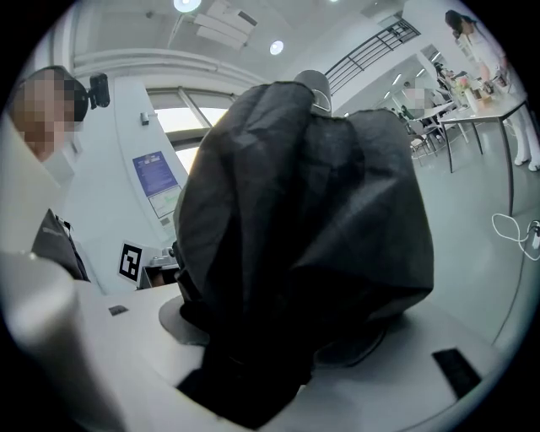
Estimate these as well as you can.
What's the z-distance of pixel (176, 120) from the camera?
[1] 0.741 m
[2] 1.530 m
2
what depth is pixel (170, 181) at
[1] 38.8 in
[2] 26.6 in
1
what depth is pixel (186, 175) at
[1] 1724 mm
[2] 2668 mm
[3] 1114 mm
3
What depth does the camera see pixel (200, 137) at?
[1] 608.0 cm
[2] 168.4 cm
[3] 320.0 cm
2
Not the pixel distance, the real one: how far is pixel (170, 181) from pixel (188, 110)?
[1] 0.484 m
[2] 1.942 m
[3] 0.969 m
2
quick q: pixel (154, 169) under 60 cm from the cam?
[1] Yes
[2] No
2
